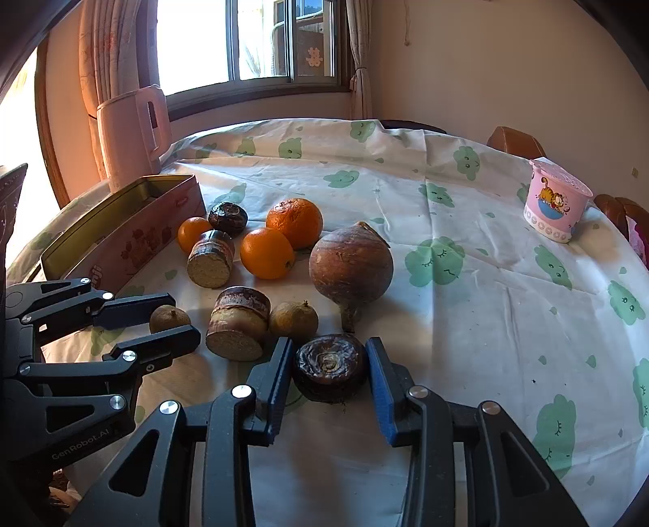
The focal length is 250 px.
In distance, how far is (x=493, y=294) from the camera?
0.522ft

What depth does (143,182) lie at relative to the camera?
272 millimetres

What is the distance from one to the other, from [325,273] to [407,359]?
0.214ft

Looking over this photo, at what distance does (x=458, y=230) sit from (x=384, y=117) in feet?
8.125

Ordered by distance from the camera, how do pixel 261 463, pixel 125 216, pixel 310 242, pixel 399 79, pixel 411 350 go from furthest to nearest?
pixel 399 79, pixel 125 216, pixel 310 242, pixel 411 350, pixel 261 463

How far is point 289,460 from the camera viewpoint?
0.090 meters

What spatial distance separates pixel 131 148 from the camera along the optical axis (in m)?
0.336

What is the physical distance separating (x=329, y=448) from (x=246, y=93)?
1.656 meters

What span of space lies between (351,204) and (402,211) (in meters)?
0.053

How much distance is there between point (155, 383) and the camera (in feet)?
0.366

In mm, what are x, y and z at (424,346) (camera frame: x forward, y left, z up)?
(131, -56, -38)

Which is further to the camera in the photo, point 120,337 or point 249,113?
point 249,113

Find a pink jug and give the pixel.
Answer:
(134, 129)

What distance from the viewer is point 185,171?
0.375m

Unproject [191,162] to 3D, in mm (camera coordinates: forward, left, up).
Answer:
(400, 268, 230)

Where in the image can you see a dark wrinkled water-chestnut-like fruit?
(330, 367)

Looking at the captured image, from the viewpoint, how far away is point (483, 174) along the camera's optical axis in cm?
29.9

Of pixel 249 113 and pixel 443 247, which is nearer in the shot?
pixel 443 247

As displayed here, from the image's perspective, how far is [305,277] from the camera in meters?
0.176

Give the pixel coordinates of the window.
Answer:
(263, 40)
